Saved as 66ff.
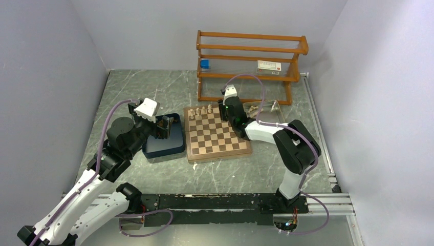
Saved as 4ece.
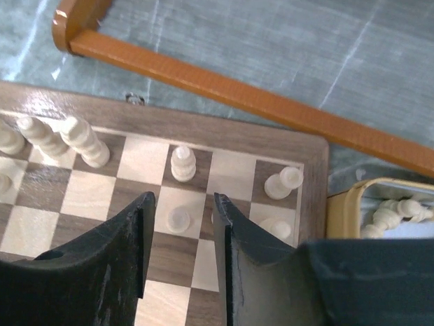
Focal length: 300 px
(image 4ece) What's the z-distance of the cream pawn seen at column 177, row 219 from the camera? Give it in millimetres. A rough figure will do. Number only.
197
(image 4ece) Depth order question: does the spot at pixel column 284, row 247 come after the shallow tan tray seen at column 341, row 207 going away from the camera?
No
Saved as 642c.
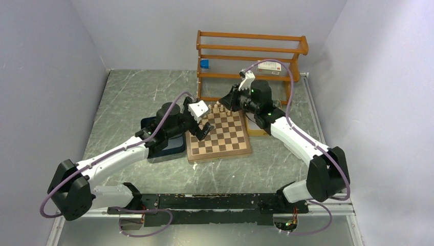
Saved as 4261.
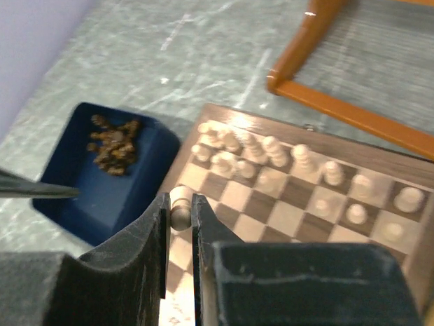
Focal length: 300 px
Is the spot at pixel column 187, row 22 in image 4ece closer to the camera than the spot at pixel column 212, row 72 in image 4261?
Yes
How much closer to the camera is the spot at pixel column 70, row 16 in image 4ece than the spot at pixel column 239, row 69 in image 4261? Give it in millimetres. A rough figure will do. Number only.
229
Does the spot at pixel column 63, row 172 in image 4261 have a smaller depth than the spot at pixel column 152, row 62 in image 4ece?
No
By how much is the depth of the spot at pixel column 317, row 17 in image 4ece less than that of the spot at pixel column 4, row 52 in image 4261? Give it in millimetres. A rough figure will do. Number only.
302
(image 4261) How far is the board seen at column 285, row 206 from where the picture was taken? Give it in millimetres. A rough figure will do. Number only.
327
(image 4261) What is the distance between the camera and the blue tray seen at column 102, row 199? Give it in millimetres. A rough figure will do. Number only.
461
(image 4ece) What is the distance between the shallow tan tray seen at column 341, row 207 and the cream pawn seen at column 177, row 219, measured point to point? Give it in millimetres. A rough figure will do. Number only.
105
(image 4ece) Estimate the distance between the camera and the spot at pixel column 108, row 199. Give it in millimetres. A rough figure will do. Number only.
196
